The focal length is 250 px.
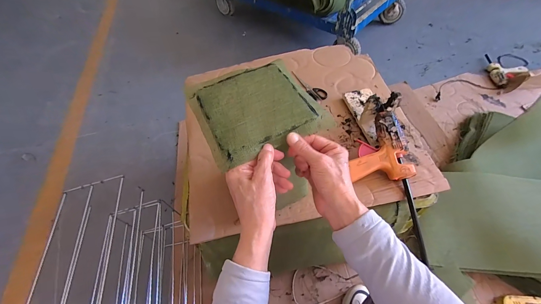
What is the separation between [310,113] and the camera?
0.35 metres

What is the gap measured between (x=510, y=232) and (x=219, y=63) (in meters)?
1.44

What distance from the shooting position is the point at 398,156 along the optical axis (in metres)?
0.54

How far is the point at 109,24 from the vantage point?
173.5 centimetres

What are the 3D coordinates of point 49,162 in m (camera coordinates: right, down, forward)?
(-0.936, 0.043, 1.073)

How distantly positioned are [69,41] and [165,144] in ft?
4.00

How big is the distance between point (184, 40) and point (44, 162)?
101.4cm

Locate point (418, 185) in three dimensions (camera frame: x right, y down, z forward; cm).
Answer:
(31.2, 7.1, 53.4)

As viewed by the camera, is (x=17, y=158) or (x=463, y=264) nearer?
(x=463, y=264)

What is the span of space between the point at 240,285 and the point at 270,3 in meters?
1.42

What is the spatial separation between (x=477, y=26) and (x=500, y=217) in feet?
4.07

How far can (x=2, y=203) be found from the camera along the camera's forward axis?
1.00 metres

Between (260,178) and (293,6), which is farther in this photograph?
(293,6)

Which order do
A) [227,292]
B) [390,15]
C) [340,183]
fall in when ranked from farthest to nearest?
[390,15] > [340,183] > [227,292]

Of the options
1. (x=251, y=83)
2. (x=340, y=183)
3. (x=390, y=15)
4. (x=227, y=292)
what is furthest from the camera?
(x=390, y=15)

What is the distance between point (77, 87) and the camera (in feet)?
4.52

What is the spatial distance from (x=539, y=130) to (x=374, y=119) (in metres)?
0.70

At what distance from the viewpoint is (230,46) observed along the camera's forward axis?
1.53 meters

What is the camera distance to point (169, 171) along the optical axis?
1.00 metres

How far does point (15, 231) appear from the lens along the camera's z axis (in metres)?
0.96

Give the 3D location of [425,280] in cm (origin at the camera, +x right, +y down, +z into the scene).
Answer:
(15.9, 13.2, 25.9)

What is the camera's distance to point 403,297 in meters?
0.26

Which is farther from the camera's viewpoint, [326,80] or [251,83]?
[326,80]
